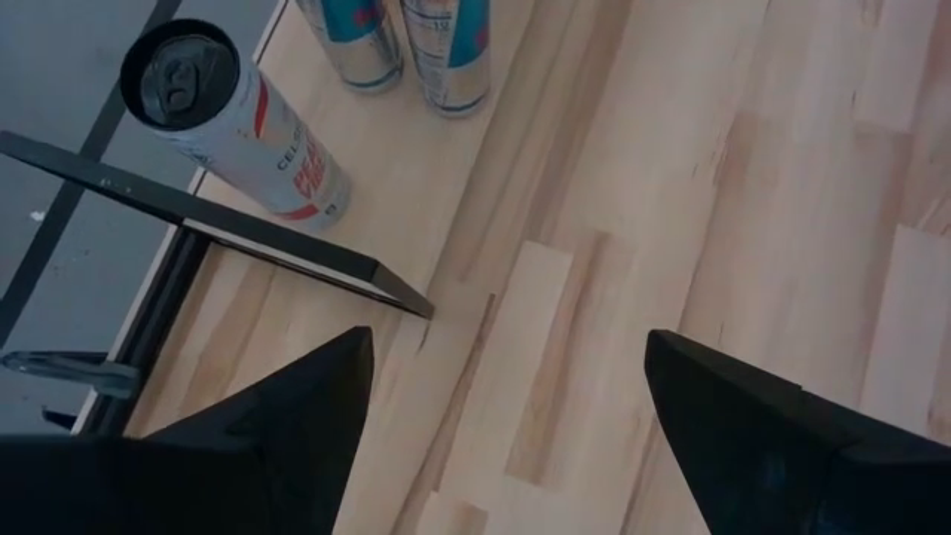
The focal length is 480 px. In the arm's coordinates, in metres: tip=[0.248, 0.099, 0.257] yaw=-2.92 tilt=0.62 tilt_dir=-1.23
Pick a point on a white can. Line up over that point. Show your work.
White can: pixel (199, 95)
Where the gripper would land: (523, 391)
Error right in the image ≈ -0.137 m
Error up in the image ≈ 0.118 m
Image right, in the arm's axes = (cos(yaw), sin(yaw)) = (cos(-2.92), sin(-2.92)) = (-0.976, -0.220)
Image up, in the arm's axes = (-sin(yaw), cos(yaw)) = (0.220, -0.976)
Move = error right × image right + error up × image up = -0.137 × (-0.976, -0.220) + 0.118 × (0.220, -0.976) = (0.160, -0.085) m
Goal = tip + move = (0.248, 0.099) + (0.160, -0.085) = (0.408, 0.014) m
Length of the move = √(0.160² + (-0.085)²) = 0.181 m
Lined up already (within 0.02 m)? 0.181 ≥ 0.02, so no
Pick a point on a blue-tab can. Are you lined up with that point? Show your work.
Blue-tab can: pixel (461, 39)
Where the gripper would land: (523, 391)
Error right in the image ≈ -0.030 m
Error up in the image ≈ 0.192 m
Image right, in the arm's axes = (cos(yaw), sin(yaw)) = (cos(-2.92), sin(-2.92)) = (-0.976, -0.220)
Image up, in the arm's axes = (-sin(yaw), cos(yaw)) = (0.220, -0.976)
Move = error right × image right + error up × image up = -0.030 × (-0.976, -0.220) + 0.192 × (0.220, -0.976) = (0.072, -0.181) m
Goal = tip + move = (0.248, 0.099) + (0.072, -0.181) = (0.320, -0.082) m
Length of the move = √(0.072² + (-0.181)²) = 0.195 m
Lined up (within 0.02 m)? 0.195 ≥ 0.02, so no
